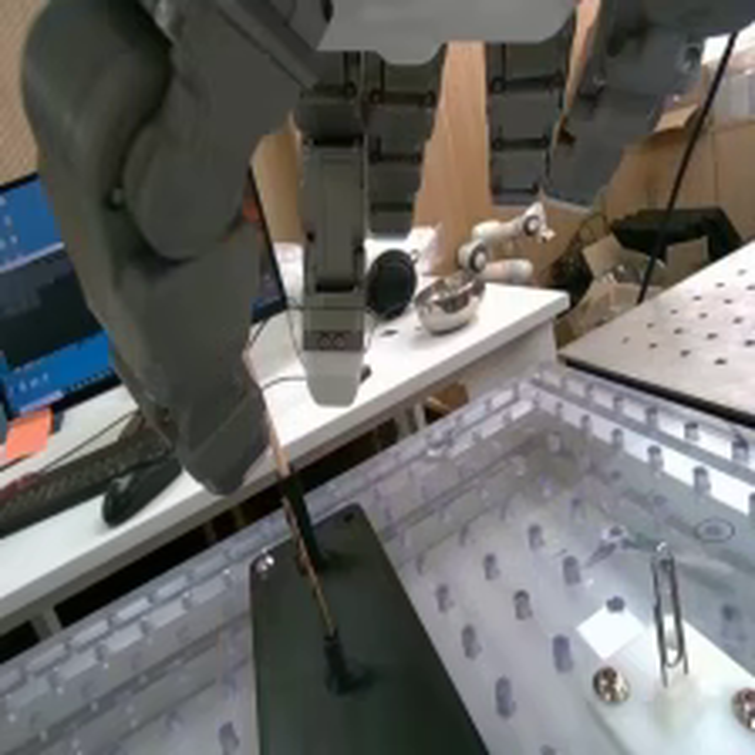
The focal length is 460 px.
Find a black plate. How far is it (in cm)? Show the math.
Position in the image: (362, 648)
Edges: (258, 711), (420, 628)
Apparent size = √((420 − 258)² + (711 − 628)²) = 182 px
True size ≈ 6.7 cm
Depth = focal length × true size / apparent size = 460 × 6.7 / 182 = 16.9 cm
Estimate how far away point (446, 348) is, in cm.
68.9
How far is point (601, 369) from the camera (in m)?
0.332
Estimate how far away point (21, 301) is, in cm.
84.6
